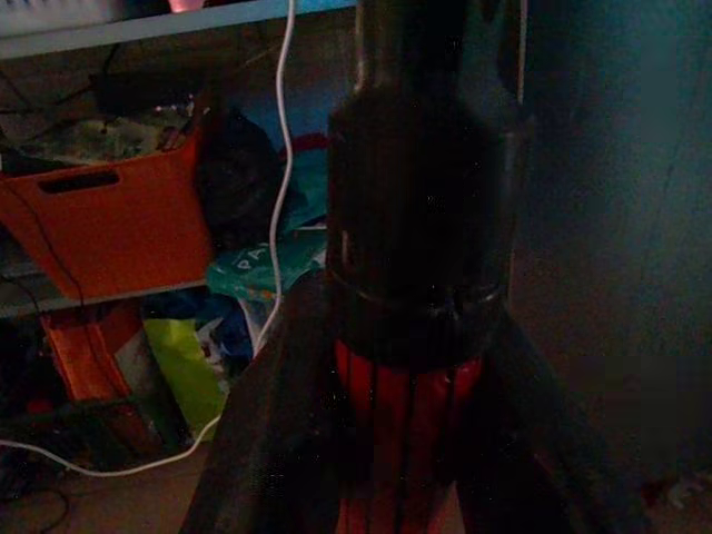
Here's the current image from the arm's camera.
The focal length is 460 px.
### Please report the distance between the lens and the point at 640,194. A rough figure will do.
0.42 m

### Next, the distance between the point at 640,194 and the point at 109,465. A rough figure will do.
0.95 m

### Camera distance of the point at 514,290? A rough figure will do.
0.46 m

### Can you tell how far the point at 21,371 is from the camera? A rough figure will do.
0.86 m

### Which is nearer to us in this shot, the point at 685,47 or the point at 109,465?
the point at 685,47

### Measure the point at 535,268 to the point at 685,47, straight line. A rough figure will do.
0.22 m

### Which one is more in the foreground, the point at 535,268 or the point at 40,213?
the point at 535,268

